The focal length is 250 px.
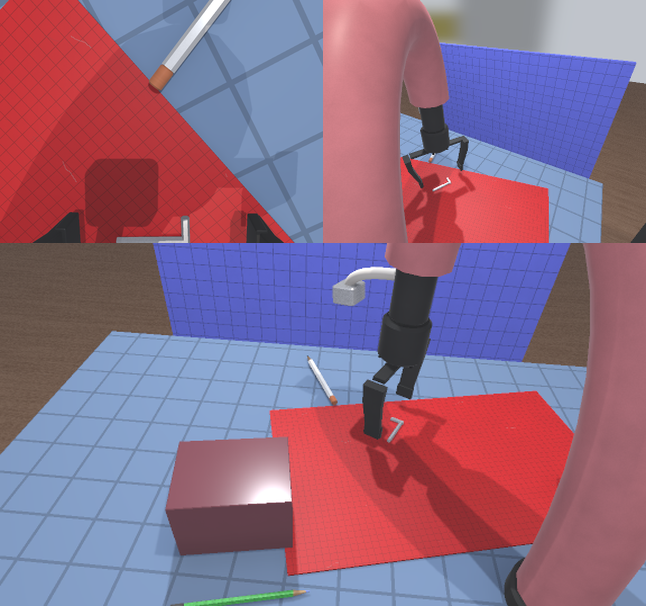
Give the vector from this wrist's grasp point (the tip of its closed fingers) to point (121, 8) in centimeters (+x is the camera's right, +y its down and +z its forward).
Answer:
(-2.6, -14.1, 0.7)

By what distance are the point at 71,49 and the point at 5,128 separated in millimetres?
72

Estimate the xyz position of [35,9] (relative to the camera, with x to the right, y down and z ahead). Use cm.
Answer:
(-8.1, -7.2, 16.6)

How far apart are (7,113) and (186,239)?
0.150 meters

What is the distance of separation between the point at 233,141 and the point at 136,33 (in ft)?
0.316

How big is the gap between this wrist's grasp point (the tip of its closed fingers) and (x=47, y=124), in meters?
0.104

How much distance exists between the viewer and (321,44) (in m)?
0.156

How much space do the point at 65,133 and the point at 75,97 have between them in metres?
0.026

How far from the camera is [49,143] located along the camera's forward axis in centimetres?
17.8

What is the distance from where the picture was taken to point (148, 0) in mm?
162

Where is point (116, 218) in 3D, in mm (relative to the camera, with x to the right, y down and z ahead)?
(-32, 68, 181)

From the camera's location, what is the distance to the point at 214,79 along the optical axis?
0.539 ft

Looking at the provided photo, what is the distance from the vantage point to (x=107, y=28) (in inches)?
6.54

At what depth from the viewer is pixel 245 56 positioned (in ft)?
0.527

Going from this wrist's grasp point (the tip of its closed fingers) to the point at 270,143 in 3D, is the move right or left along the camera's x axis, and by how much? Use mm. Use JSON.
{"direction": "right", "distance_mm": 73}

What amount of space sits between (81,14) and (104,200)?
4.96 inches

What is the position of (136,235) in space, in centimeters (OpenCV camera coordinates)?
(-1.7, 8.1, 18.2)

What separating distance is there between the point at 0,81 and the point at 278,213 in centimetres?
21.1

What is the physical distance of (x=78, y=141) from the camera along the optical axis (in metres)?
0.176

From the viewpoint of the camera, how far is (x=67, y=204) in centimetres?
18.3

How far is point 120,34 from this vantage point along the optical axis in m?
0.166
